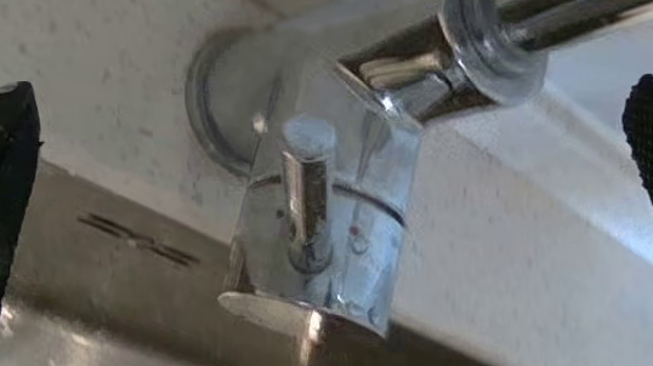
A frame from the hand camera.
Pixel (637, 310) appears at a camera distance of 44 cm.
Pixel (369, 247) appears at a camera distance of 21 cm.
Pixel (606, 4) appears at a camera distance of 17 cm.
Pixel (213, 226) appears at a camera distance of 26 cm.
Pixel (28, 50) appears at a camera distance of 22 cm.
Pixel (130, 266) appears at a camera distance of 32 cm.
